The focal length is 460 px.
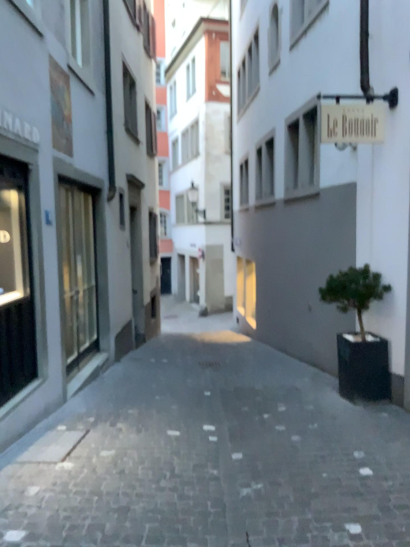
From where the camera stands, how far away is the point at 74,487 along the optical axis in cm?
292

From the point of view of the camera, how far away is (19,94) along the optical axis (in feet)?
13.6

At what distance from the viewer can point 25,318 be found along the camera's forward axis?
4328 millimetres

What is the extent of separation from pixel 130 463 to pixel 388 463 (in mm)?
1815

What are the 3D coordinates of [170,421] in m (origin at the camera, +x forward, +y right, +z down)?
(4.30, -0.31, 1.43)

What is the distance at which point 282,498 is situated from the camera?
280 centimetres

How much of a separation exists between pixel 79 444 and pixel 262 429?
1.56 m

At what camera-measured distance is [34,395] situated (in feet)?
14.2

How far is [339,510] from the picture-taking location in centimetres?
262

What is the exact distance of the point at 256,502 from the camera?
276 cm

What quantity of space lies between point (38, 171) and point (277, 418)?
329cm

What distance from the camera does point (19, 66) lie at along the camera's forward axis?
13.7ft

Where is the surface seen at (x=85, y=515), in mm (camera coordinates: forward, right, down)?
(2588, -665, 1386)

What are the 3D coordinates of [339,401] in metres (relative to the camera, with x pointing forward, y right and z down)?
(4.74, 1.39, 1.38)

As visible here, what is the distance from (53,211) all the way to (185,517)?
10.8 feet

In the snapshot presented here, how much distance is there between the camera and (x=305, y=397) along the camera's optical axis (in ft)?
16.3
